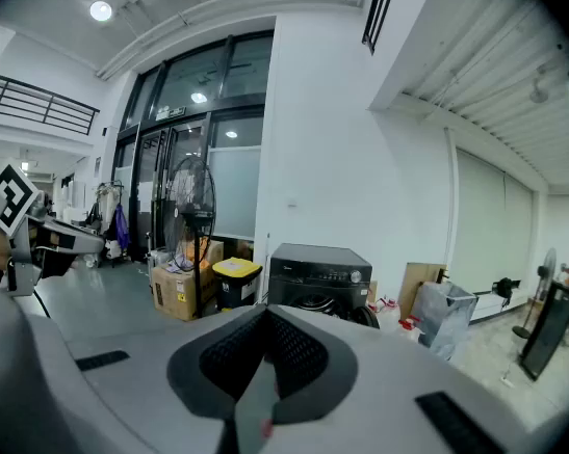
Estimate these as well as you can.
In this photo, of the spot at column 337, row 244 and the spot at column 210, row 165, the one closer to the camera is the spot at column 337, row 244.
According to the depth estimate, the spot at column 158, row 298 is 121 centimeters from the camera.
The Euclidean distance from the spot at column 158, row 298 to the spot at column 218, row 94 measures 296 centimeters.
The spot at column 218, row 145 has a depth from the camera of 205 centimeters.
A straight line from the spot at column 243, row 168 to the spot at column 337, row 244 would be 148 centimeters long.
